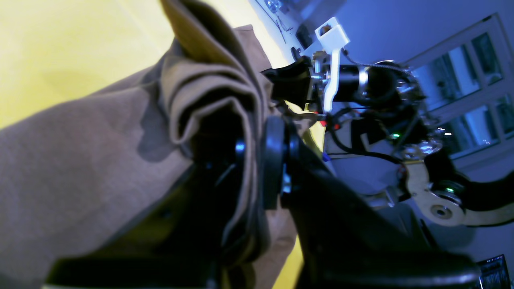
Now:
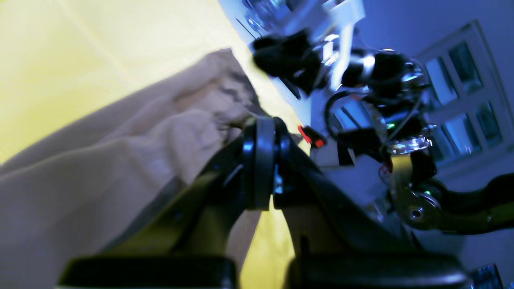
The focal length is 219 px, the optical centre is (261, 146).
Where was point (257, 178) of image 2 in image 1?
moved
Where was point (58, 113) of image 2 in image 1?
[101, 76]
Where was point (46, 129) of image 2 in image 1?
[92, 89]
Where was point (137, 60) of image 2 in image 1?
[166, 33]
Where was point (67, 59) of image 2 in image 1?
[106, 27]
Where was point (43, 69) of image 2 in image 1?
[87, 34]
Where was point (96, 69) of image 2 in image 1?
[130, 38]
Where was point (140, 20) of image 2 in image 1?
out of view
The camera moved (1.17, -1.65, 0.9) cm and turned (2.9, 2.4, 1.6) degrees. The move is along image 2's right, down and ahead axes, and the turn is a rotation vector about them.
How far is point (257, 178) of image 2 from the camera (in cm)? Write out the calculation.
Same point in image 1: it moved, so can't triangulate
Estimated depth: about 9.7 cm
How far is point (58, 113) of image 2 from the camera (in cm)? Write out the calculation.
Same point in image 1: (101, 76)
Lens distortion: small
Without the rotation = (101, 76) rotated by (-2.9, -2.4, -1.6) degrees = (87, 91)
Parallax in x = 87 - 58 = 29 px
Pixels from centre = 87 - 261 = -174 px
Depth = (focal length * move right - pixels from centre * move ahead) / parallax = (219 * 1.17 - (-174) * 0.9) / 29 = (256.23 - (-156.6)) / 29 = 412.83 / 29 = 14.2 cm
